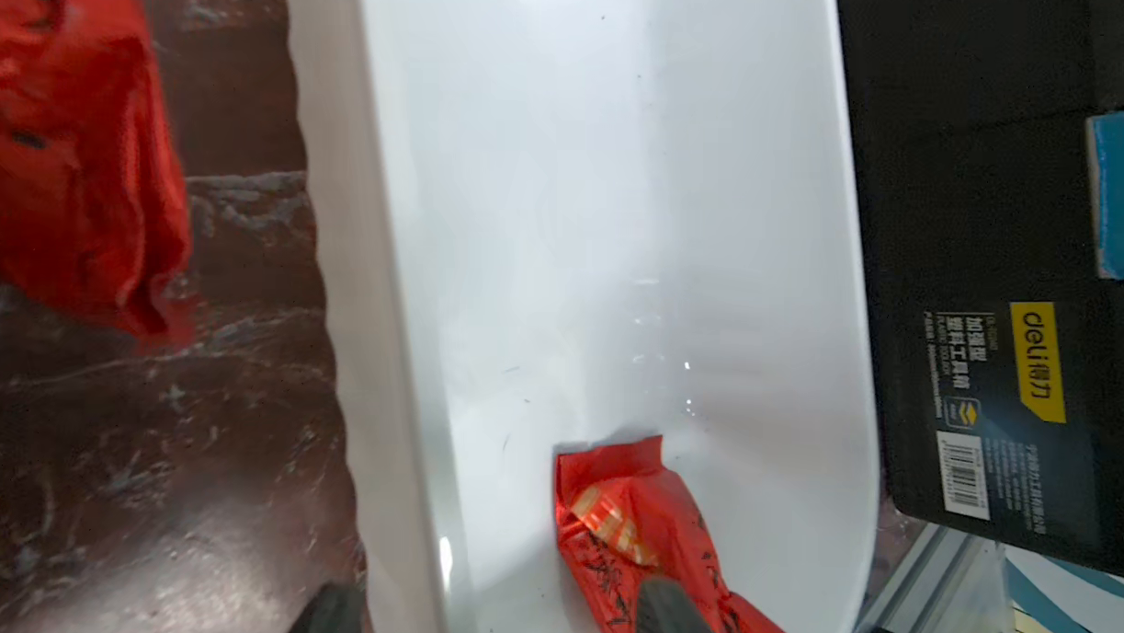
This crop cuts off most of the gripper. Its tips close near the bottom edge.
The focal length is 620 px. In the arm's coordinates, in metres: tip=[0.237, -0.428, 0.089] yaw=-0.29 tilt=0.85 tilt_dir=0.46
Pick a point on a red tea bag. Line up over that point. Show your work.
Red tea bag: at (618, 522)
Spot straight below the gripper: (468, 592)
Gap right in the picture ~ 0.095 m
Gap up in the picture ~ -0.021 m (measured in the arm's xy plane; from this camera angle, the point appears above the landing spot)
Picture right, in the arm's axes = (cos(yaw), sin(yaw)) = (cos(-0.29), sin(-0.29)) = (0.958, -0.286)
Picture up, in the arm's axes = (-sin(yaw), cos(yaw)) = (0.286, 0.958)
Move = gap right * picture right + gap up * picture up = 0.095 * (0.958, -0.286) + (-0.021) * (0.286, 0.958) = (0.085, -0.047) m
Goal = tip + move = (0.237, -0.428) + (0.085, -0.047) = (0.322, -0.475) m
Distance to move = sqrt(0.085**2 + (-0.047)**2) = 0.097 m
Lined up to begin with (within 0.02 m)? 0.097 >= 0.02, so no
